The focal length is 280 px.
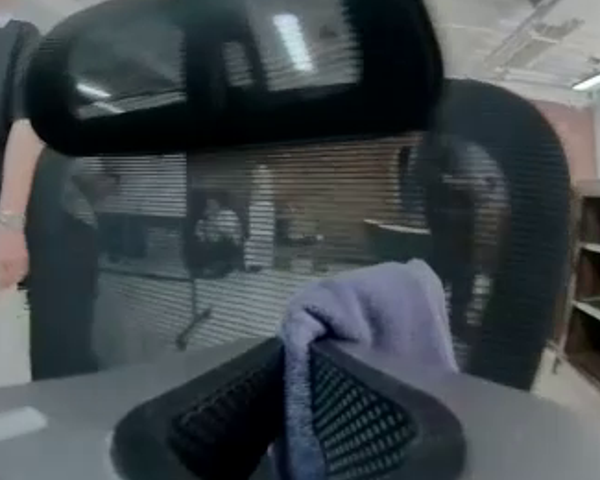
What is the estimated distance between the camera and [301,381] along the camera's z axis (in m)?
0.10

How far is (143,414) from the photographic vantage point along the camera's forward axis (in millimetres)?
58

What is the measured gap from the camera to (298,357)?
0.10 metres

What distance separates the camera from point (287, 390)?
4.01 inches
